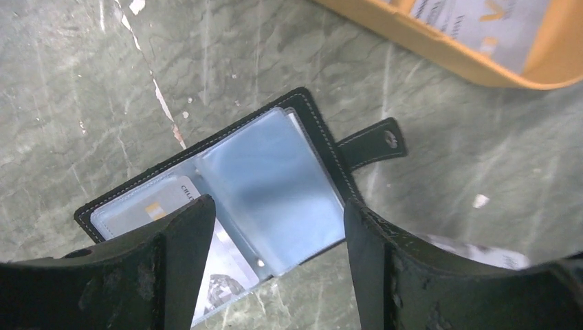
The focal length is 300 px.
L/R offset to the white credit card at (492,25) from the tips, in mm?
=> Maybe 117 mm to the right.
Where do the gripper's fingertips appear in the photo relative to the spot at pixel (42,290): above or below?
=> The gripper's fingertips appear above the spot at pixel (42,290) in the photo.
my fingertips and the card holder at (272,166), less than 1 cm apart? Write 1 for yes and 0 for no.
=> 0
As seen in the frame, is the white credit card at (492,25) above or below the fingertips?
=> The white credit card at (492,25) appears above the fingertips in the frame.
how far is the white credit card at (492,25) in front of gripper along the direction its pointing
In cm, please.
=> It's 8.3 cm.
